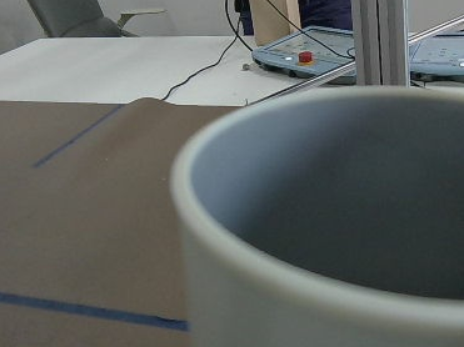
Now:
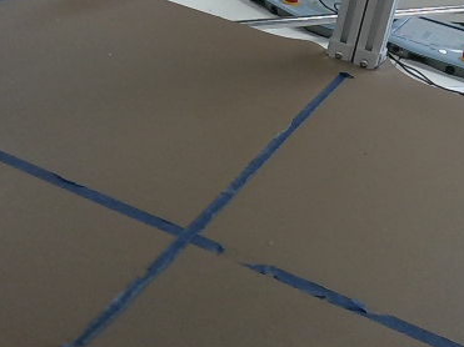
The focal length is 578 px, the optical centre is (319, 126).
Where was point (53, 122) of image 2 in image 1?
[136, 265]
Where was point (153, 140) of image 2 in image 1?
hidden
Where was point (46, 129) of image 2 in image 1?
[133, 273]
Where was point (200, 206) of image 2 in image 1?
hidden
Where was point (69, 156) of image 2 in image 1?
[161, 294]
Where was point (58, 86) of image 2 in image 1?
[129, 227]
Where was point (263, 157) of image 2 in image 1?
hidden
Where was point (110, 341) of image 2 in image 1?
out of view
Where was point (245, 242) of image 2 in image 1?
hidden
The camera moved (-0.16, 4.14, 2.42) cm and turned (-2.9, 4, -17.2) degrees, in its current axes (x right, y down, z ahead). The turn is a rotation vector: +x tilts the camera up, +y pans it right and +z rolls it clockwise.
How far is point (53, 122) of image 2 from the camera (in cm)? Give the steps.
Match in image 1: (136, 265)
Lens distortion: small
With the camera's turn undone = (136, 265) rotated by (2.9, -4, 17.2) degrees = (63, 171)
Shift in y = 171 − 122 = 49 px
Pixels from centre = 171 − 126 = 45 px
Depth = (focal length × move down − pixels from centre × move ahead) / shift = (578 × 4.14 − 45 × 2.42) / 49 = (2392.92 − 108.9) / 49 = 2284.02 / 49 = 46.6 cm
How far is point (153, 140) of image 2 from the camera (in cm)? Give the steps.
Match in image 1: hidden, so can't triangulate
Estimated depth ≈ 47.6 cm
